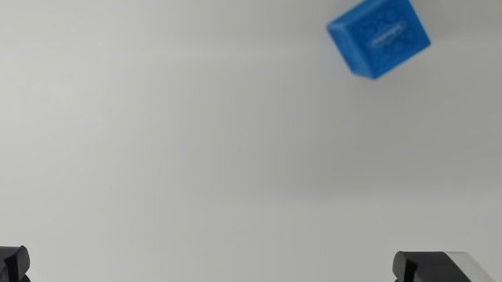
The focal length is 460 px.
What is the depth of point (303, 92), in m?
0.43
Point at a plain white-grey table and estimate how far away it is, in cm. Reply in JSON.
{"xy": [150, 104], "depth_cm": 42.9}
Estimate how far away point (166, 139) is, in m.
0.44
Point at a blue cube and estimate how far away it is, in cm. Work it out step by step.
Position in the image: (378, 32)
Edges: (341, 56), (415, 12)
Apparent size = sqrt((415 - 341)**2 + (56 - 12)**2) = 86 px
True size ~ 7.1 cm
Depth = focal length * true size / apparent size = 460 * 7.1 / 86 = 38.0 cm
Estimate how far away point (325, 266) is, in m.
0.48
